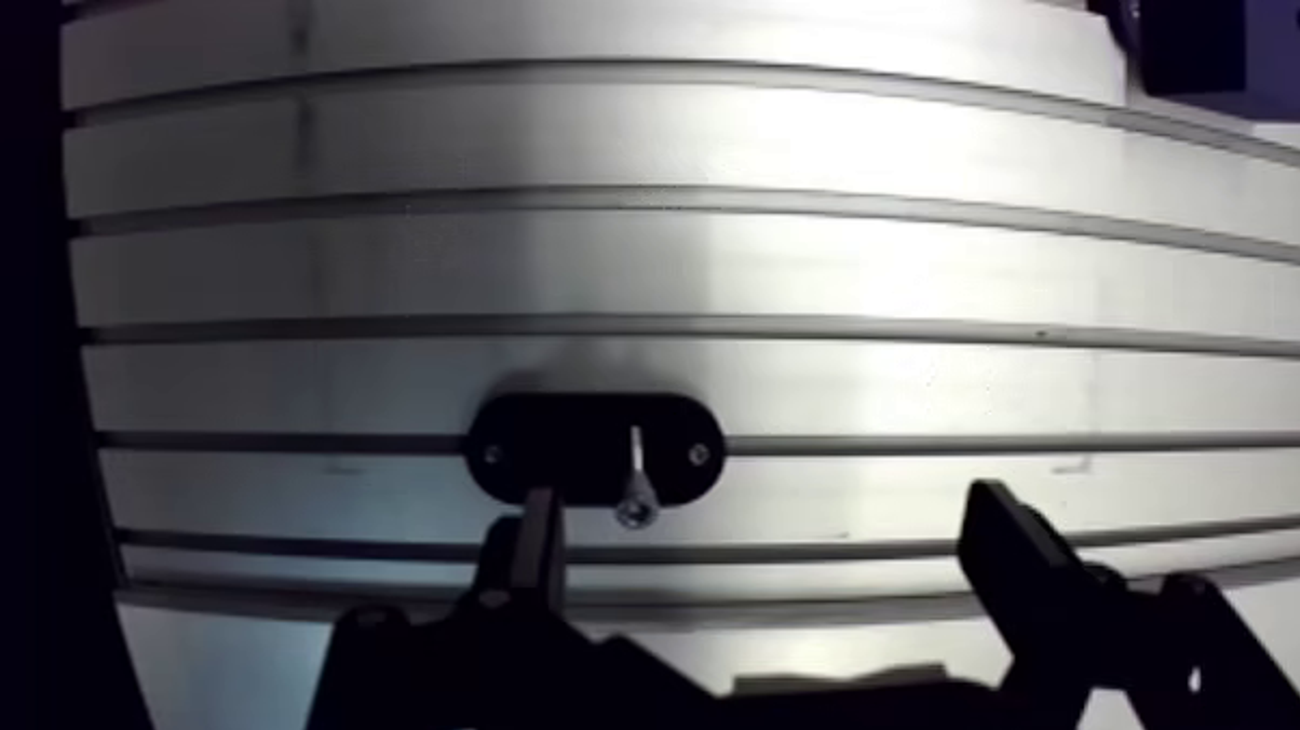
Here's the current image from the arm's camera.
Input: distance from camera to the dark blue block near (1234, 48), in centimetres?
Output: ~22.9 centimetres
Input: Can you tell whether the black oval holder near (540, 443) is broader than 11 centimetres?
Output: no
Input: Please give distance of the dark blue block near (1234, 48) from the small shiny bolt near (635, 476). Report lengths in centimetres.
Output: ~28.9 centimetres
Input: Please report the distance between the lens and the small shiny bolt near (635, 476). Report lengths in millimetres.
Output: ~300 millimetres
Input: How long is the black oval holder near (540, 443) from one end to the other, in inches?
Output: ~4.2 inches
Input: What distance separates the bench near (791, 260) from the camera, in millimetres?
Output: ~319 millimetres
